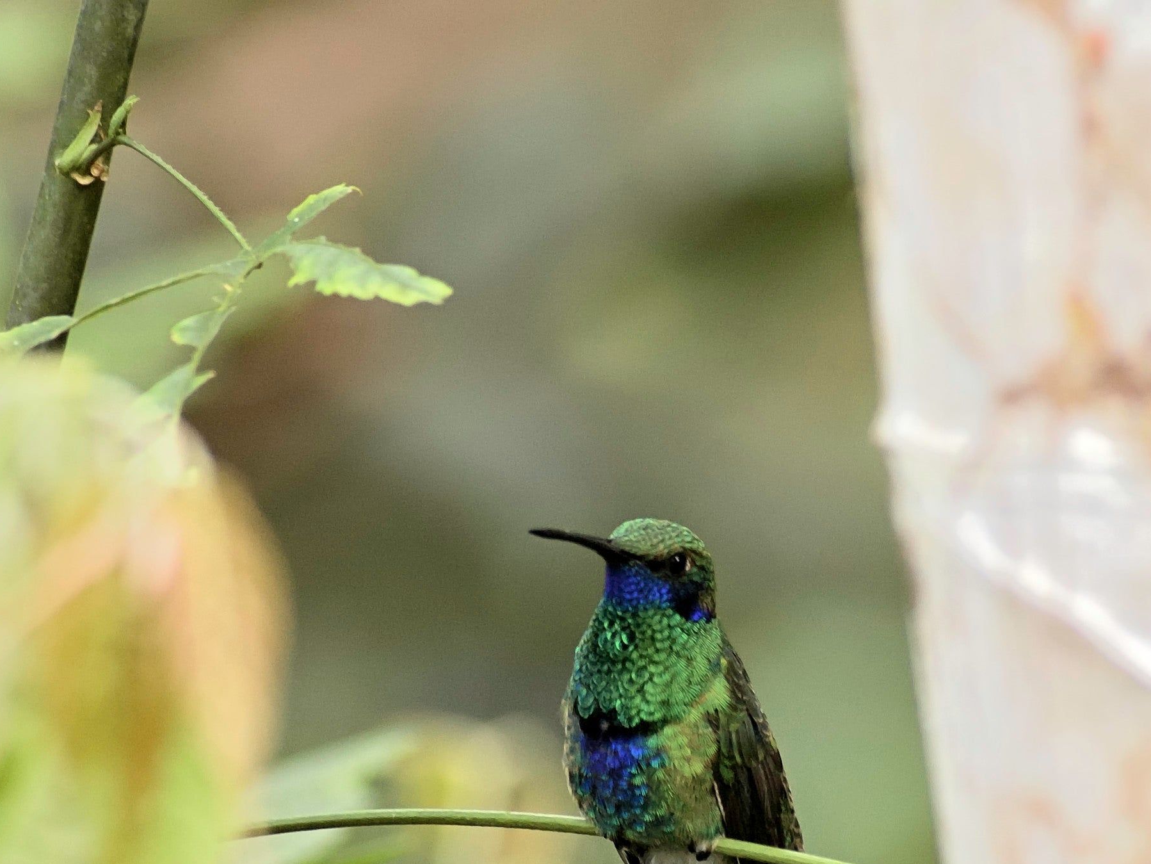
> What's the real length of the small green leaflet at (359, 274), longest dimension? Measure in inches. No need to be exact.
1 in
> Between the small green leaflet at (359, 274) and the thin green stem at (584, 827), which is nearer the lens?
The small green leaflet
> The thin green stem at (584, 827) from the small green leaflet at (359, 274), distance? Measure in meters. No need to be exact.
0.14 m
